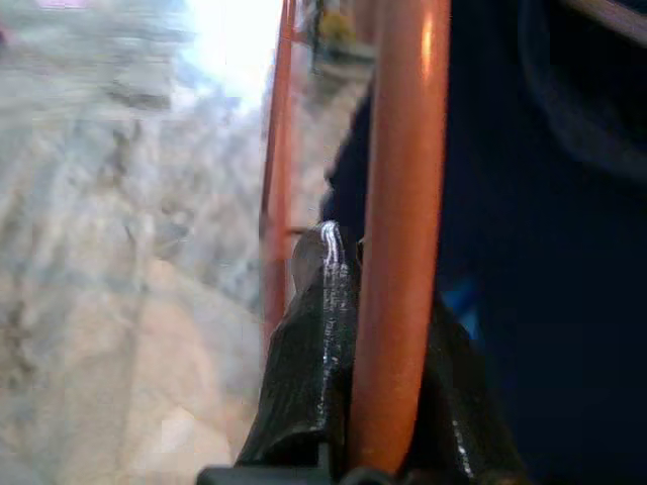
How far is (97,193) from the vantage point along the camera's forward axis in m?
0.942

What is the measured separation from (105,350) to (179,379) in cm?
15.1

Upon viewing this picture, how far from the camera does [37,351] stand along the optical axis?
2.423 feet

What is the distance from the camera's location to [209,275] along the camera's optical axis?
2.828 feet

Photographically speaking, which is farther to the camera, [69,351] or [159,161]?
[159,161]

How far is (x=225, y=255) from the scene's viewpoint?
0.894 meters

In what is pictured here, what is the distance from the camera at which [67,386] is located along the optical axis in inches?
27.96

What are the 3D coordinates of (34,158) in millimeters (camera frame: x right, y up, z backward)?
(-691, 202, -975)

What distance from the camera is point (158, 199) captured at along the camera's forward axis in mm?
954

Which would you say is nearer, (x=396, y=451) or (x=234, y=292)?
(x=396, y=451)

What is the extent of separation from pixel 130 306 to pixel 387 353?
851 millimetres

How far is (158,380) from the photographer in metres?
0.736

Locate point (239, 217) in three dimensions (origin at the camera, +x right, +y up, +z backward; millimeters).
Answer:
(-196, 56, -954)

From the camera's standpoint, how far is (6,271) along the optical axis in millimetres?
813

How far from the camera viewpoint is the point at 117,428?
682mm

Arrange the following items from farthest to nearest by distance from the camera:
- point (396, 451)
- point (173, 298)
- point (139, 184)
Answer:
point (139, 184) → point (173, 298) → point (396, 451)

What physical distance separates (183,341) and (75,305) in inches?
8.85

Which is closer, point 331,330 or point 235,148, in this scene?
point 331,330

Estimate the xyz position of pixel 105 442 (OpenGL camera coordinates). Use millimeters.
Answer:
(-355, -327, -668)

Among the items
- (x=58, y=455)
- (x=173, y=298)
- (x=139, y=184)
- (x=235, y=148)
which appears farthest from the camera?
(x=235, y=148)

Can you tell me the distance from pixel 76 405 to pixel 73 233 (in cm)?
36.6

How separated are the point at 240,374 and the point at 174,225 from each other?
371mm

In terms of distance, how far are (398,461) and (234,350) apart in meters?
0.769
